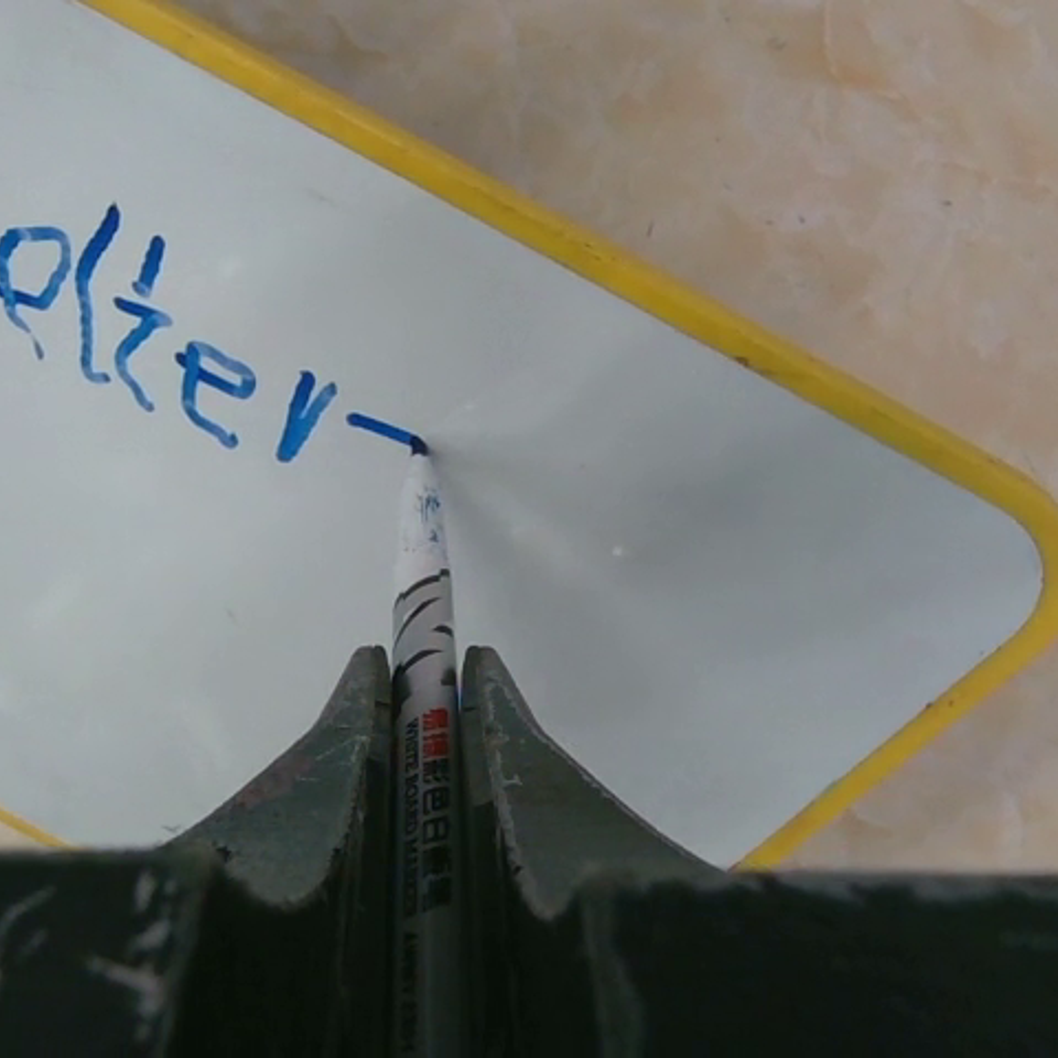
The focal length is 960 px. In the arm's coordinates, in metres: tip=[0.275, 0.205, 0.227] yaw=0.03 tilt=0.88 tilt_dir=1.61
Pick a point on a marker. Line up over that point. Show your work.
Marker: at (426, 737)
Going straight down, the gripper lands at: (448, 594)
Error right in the image ≈ 0.000 m
Error up in the image ≈ -0.001 m
Image right, in the arm's axes = (cos(yaw), sin(yaw)) = (cos(0.03), sin(0.03)) = (1.000, 0.030)
Image up, in the arm's axes = (-sin(yaw), cos(yaw)) = (-0.030, 1.000)
Move = error right × image right + error up × image up = 0.000 × (1.000, 0.030) + (-0.001) × (-0.030, 1.000) = (0.000, -0.001) m
Goal = tip + move = (0.275, 0.205) + (0.000, -0.001) = (0.275, 0.204) m
Distance to move = √(0.000² + (-0.001)²) = 0.001 m
Lined up before the move (within 0.02 m)? 0.001 < 0.02, so yes
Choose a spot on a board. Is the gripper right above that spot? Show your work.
Board: at (18, 303)
Going straight down, the gripper lands at: (448, 594)
Error right in the image ≈ -0.090 m
Error up in the image ≈ 0.070 m
Image right, in the arm's axes = (cos(yaw), sin(yaw)) = (cos(0.03), sin(0.03)) = (1.000, 0.030)
Image up, in the arm's axes = (-sin(yaw), cos(yaw)) = (-0.030, 1.000)
Move = error right × image right + error up × image up = -0.090 × (1.000, 0.030) + 0.070 × (-0.030, 1.000) = (-0.092, 0.067) m
Goal = tip + move = (0.275, 0.205) + (-0.092, 0.067) = (0.183, 0.272) m
Distance to move = √((-0.092)² + 0.067²) = 0.114 m
Lined up (within 0.02 m)? 0.114 ≥ 0.02, so no
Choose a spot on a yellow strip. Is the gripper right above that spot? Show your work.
Yellow strip: at (900, 430)
Going straight down, the gripper lands at: (448, 594)
Error right in the image ≈ 0.080 m
Error up in the image ≈ 0.040 m
Image right, in the arm's axes = (cos(yaw), sin(yaw)) = (cos(0.03), sin(0.03)) = (1.000, 0.030)
Image up, in the arm's axes = (-sin(yaw), cos(yaw)) = (-0.030, 1.000)
Move = error right × image right + error up × image up = 0.080 × (1.000, 0.030) + 0.040 × (-0.030, 1.000) = (0.079, 0.042) m
Goal = tip + move = (0.275, 0.205) + (0.079, 0.042) = (0.354, 0.247) m
Distance to move = √(0.079² + 0.042²) = 0.089 m
Lined up (within 0.02 m)? 0.089 ≥ 0.02, so no
